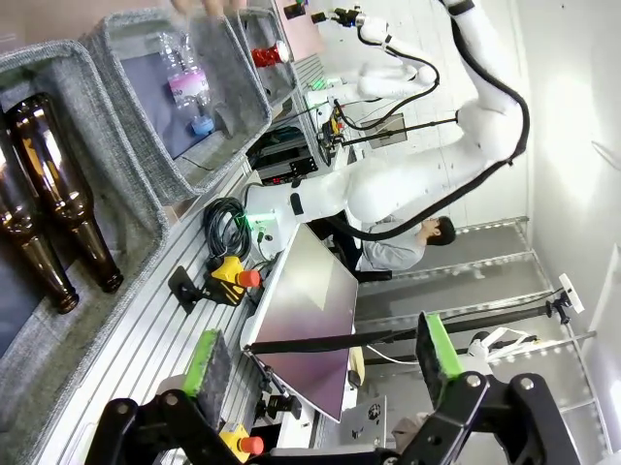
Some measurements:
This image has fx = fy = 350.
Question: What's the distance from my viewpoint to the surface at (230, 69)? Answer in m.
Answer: Around 0.533 m.

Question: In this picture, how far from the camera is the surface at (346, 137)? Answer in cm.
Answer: The surface at (346, 137) sits about 259.4 cm away.

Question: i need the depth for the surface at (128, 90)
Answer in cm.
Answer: 27.5 cm, roughly.

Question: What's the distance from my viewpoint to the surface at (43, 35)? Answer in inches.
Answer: 9.7 in, roughly.

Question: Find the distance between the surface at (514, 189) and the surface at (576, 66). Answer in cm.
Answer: My estimate is 191.0 cm.

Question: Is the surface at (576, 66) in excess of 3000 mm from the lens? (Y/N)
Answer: N

